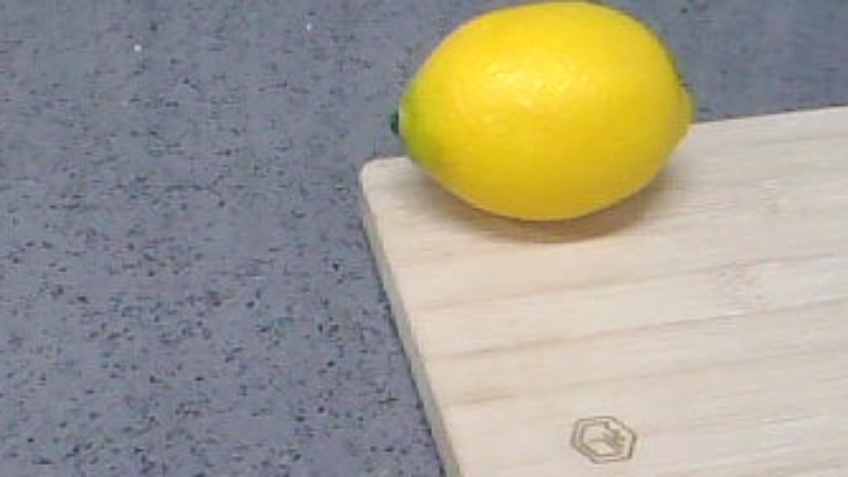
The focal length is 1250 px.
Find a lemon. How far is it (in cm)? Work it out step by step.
Location: (549, 110)
Edges: (461, 196), (637, 20)
Apparent size = √((637 - 461)² + (196 - 20)²) = 249 px
Real size ≈ 7.4 cm
Distance = focal length × real size / apparent size = 1250 × 7.4 / 249 = 37.1 cm
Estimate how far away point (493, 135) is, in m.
0.36
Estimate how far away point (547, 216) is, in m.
0.38
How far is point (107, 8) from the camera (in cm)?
53.8
